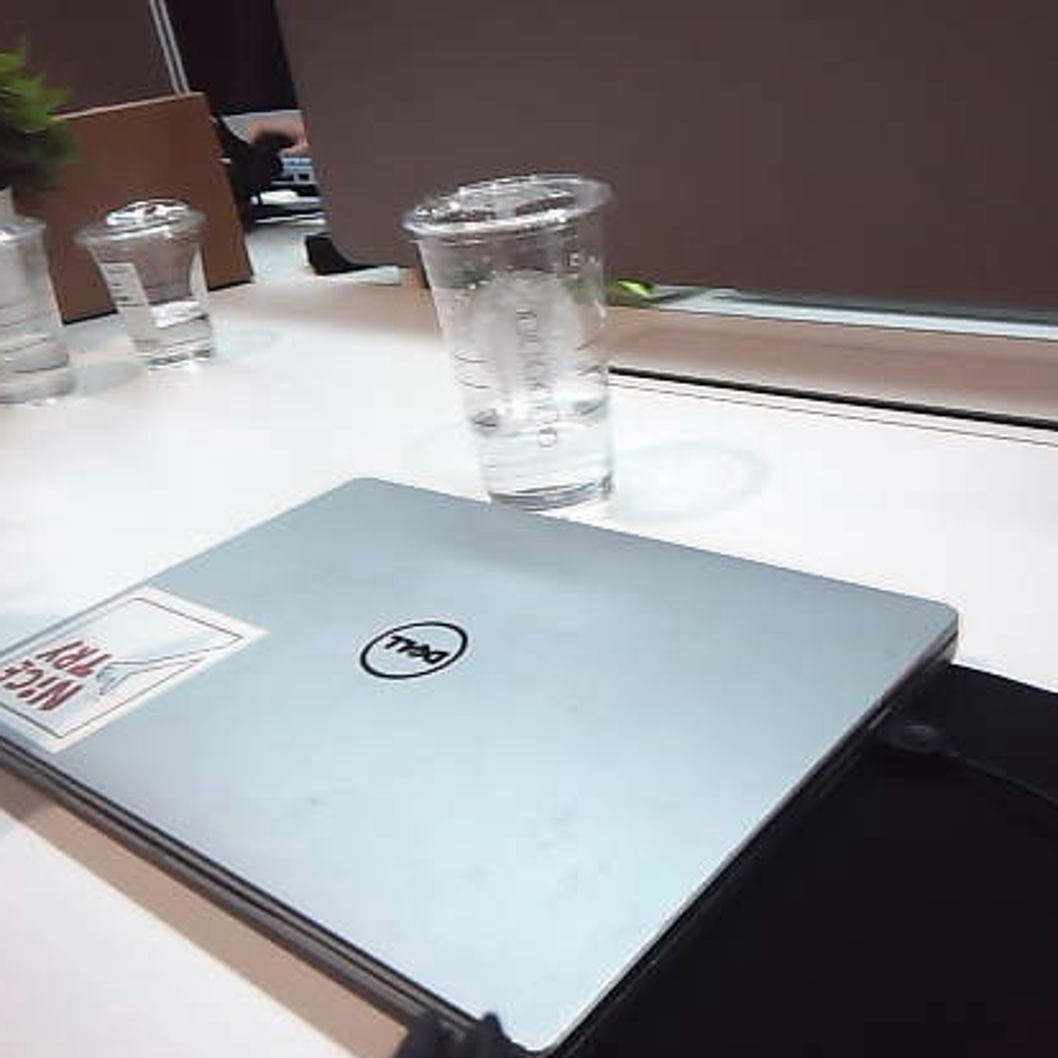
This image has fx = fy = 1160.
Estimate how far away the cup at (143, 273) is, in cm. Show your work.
Real size ≈ 12.3 cm
Edge pixels: (138, 203), (152, 369)
Size in the image = √((152 − 138)² + (369 − 203)²) = 167 px
Distance = focal length × real size ÷ size in the image = 1160 × 12.3 ÷ 167 = 85.4 cm
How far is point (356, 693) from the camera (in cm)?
40.5
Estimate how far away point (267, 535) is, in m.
0.542
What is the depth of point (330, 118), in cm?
102.5
